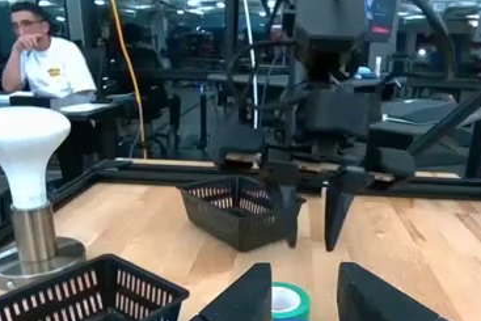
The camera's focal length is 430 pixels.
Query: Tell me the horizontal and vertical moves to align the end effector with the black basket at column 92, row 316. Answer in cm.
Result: left: 16.9 centimeters and down: 17.2 centimeters
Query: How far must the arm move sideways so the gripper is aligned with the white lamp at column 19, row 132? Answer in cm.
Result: left: 24.2 centimeters
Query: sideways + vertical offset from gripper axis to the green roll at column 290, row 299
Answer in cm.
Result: right: 1.4 centimeters and down: 16.0 centimeters
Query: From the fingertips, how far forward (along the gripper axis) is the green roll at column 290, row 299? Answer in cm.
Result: roughly 24.7 centimeters
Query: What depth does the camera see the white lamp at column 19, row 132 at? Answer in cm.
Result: roughly 39.7 centimeters
